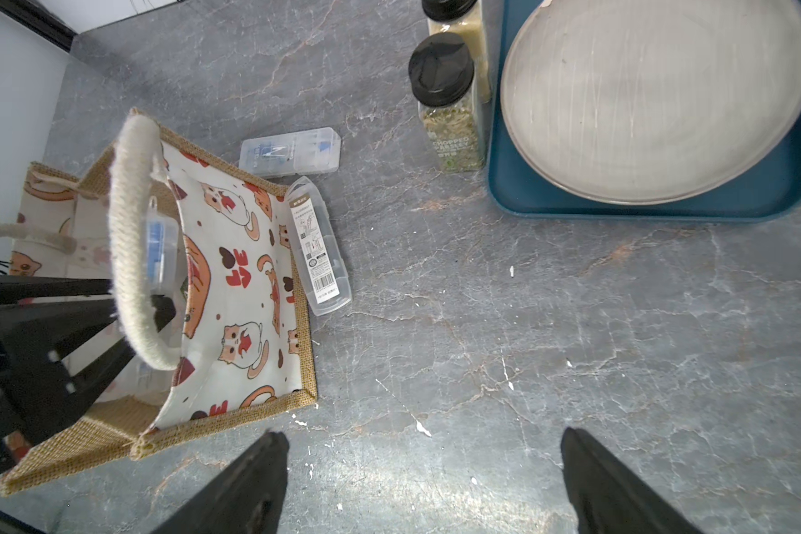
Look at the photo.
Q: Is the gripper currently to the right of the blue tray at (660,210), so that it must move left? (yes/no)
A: No.
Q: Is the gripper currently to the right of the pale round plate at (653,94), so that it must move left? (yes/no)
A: No.
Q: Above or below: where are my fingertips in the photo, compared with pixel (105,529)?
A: Above.
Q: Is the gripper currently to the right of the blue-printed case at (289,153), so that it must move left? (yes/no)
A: Yes.
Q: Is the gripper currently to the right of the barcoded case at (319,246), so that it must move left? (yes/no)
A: Yes.
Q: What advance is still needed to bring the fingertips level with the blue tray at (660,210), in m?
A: 0.173 m.
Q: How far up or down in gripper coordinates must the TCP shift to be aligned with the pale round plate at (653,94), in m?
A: Up by 0.097 m.
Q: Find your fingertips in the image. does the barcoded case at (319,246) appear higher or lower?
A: Higher.
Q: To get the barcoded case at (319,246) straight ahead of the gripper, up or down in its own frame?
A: Down.
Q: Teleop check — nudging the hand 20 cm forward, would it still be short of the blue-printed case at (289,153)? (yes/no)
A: Yes.
